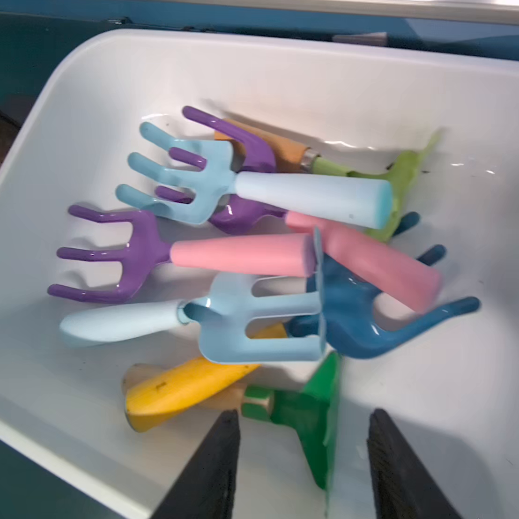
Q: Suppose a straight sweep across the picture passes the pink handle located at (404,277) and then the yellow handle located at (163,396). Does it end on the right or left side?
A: Left.
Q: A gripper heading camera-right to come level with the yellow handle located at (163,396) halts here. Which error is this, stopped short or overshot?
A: Overshot.
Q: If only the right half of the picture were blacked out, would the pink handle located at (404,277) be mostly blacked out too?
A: Yes.
